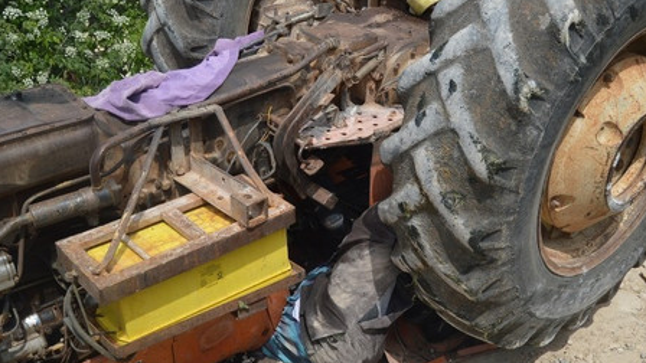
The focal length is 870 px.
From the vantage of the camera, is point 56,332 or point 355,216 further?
point 355,216

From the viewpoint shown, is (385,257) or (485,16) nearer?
(485,16)

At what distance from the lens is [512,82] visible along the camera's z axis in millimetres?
2536

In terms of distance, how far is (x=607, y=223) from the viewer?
3562 millimetres

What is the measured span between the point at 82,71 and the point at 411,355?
3.28 meters

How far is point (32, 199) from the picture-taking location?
2.72m

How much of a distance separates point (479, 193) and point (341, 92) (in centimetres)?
97

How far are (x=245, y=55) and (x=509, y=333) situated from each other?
1.50 meters

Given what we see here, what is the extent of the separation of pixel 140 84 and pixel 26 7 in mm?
3325

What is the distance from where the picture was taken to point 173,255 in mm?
2580

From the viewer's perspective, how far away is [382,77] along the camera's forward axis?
11.6 feet

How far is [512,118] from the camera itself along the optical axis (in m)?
2.58

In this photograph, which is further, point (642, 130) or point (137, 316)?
point (642, 130)

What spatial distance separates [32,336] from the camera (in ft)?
9.27

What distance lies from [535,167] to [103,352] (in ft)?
4.78

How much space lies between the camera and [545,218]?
3.29 metres

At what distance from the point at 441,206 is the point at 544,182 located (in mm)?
424

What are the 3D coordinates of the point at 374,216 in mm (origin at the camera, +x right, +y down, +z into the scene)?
(198, 136, 3358)

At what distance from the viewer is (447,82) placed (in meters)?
2.62

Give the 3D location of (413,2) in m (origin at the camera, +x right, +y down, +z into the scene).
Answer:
(0.40, -0.79, 3.85)

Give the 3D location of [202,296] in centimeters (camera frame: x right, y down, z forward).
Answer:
(-38, 36, 275)
